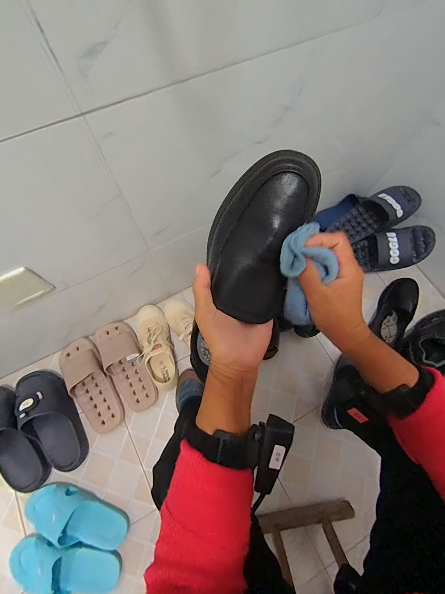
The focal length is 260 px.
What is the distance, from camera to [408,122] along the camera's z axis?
2.241ft

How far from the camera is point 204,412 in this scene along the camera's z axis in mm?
270

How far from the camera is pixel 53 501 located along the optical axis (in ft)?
2.148

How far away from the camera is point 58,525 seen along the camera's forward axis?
2.039ft

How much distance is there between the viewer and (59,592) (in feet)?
1.970

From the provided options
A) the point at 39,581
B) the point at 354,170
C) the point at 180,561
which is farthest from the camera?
the point at 354,170

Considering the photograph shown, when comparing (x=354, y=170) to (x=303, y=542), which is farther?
(x=354, y=170)

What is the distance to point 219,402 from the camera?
26.2 centimetres

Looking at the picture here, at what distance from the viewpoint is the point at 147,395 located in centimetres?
74.1

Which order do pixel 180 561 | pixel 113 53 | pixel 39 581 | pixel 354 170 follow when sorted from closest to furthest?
1. pixel 180 561
2. pixel 113 53
3. pixel 39 581
4. pixel 354 170

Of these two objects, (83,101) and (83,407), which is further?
(83,407)

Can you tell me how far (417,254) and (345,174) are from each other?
360 mm

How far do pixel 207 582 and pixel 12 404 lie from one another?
70.0cm

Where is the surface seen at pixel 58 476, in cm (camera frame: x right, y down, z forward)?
(-42.9, 46.9, 68.2)

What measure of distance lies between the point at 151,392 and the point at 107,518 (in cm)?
31.8

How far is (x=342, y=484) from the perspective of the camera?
2.220 feet

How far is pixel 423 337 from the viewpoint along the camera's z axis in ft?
2.388

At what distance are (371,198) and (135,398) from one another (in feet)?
2.892

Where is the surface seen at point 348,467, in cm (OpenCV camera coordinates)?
(32.9, 44.7, 68.2)

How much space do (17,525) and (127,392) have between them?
0.405 metres

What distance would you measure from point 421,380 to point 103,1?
18.42 inches

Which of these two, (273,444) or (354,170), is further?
(354,170)

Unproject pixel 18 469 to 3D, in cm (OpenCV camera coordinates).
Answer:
(-51.6, 43.5, 65.8)
